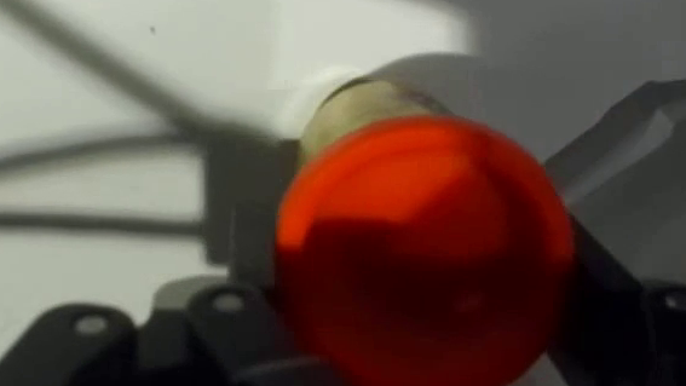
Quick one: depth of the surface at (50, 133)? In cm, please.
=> 20.4
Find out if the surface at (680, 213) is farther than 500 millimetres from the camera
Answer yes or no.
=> No.
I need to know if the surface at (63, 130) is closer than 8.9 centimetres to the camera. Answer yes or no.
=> No.
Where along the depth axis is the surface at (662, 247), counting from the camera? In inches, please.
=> 8.7
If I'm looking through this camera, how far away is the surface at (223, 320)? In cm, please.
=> 12.1
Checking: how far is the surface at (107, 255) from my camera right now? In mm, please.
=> 218
